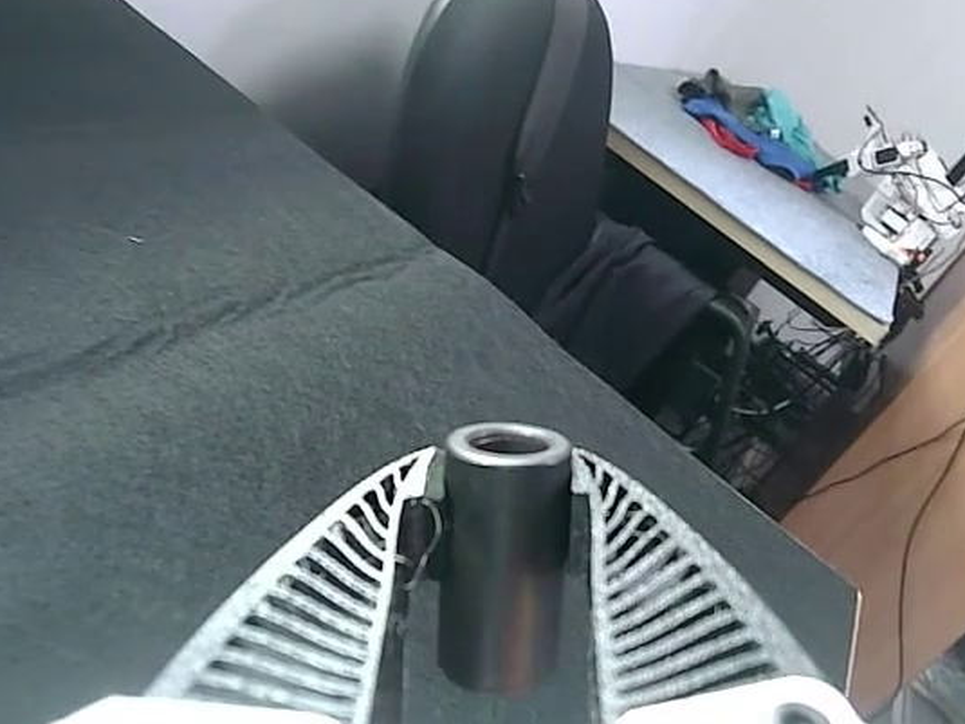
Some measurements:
- Between the upright dark sleeve and the backpack, which is at greater depth?
- the backpack
- From the image, estimate how long the upright dark sleeve really is.
- approximately 4.0 cm
- Can you estimate how wide the upright dark sleeve actually is?
- approximately 1.9 cm
